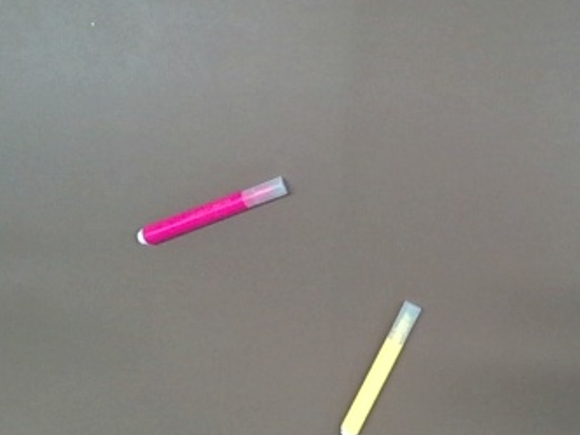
[request] What depth does the camera see the spot at pixel <521, 303> at?
[reply] 554 mm
[request] Checking: how far is the spot at pixel <392, 285> from my camera right now?
[reply] 569 mm
[request] Let me know the depth of the spot at pixel <367, 238>.
[reply] 567 mm
[request] What is the distance between the camera and the spot at pixel <210, 18>?
[reply] 561 mm
[request] I'd like the distance from the camera to the spot at pixel <35, 55>.
[reply] 587 mm
[request] Please report the distance between the lens and the spot at pixel <372, 117>.
[reply] 552 mm
[request] How far does the spot at pixel <545, 138> lie from the point of view of this shot?
[reply] 533 mm
